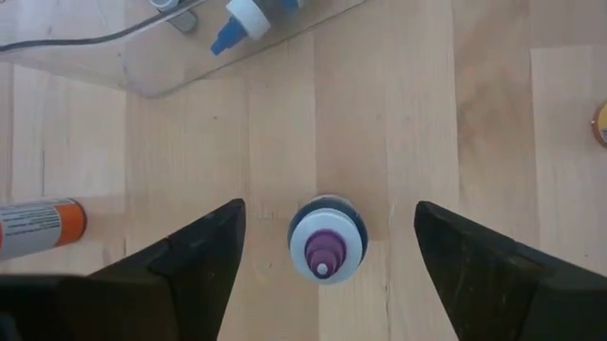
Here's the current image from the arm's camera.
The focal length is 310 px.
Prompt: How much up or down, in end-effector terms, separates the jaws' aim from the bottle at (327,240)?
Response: 0.2 in down

